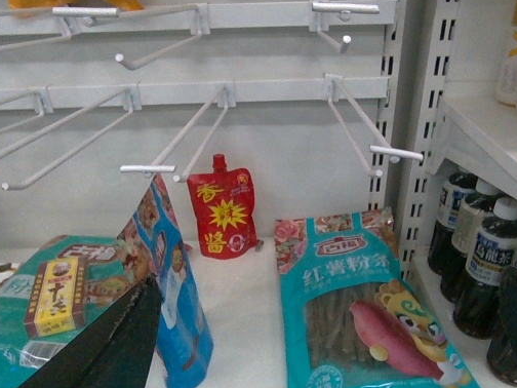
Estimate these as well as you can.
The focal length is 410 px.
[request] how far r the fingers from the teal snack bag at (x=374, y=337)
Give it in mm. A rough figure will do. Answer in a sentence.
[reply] That's about 398mm.
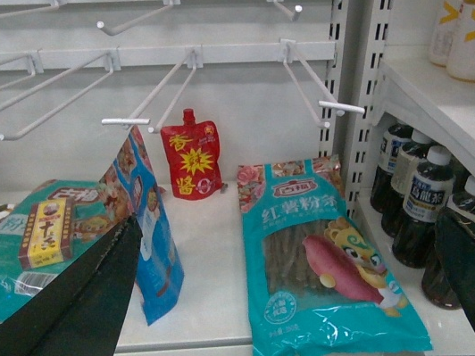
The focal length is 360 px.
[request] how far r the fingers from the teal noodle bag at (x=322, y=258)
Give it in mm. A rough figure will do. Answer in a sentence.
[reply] That's about 407mm.
